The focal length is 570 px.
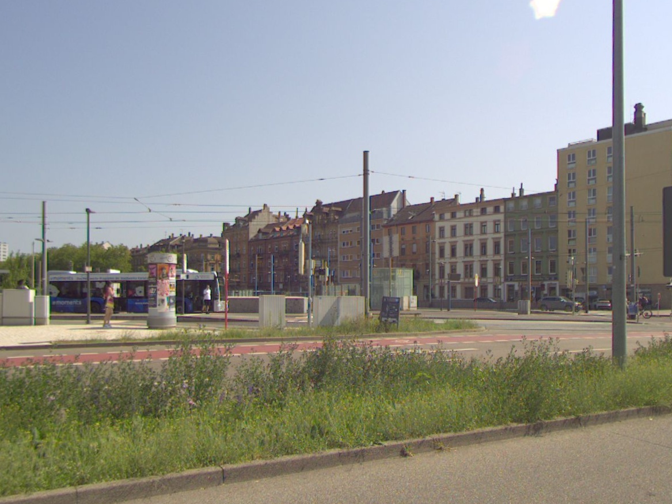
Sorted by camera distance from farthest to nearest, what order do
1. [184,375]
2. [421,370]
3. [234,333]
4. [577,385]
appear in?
[234,333] → [421,370] → [577,385] → [184,375]

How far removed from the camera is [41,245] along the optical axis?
36.5m

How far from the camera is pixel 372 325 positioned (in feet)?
65.1

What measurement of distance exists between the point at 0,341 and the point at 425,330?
42.6ft

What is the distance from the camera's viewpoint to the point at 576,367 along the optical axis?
22.9 ft

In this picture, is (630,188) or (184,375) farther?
(630,188)

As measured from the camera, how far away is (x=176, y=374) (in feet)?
19.4

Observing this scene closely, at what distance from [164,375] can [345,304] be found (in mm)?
15004

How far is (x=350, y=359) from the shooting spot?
6.54 m

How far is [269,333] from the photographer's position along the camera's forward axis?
1727 cm

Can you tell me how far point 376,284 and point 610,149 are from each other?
167 feet

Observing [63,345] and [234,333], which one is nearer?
[63,345]

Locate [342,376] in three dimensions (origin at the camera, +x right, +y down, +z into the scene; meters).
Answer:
(0.08, 1.51, 7.05)

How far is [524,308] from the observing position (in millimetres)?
48882

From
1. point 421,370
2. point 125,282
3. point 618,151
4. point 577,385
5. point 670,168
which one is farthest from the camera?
point 670,168

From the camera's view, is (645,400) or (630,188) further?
(630,188)

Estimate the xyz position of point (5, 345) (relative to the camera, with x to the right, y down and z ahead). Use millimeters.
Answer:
(-8745, 2393, 14964)

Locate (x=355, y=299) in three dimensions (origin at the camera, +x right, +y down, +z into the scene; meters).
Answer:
(0.72, 1.68, 20.72)

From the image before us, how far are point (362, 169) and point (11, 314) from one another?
607 inches

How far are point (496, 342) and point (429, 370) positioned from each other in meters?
9.34

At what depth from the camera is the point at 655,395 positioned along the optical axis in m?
6.83

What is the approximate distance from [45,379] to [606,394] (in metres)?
6.08

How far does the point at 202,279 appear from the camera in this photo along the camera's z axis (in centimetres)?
3952
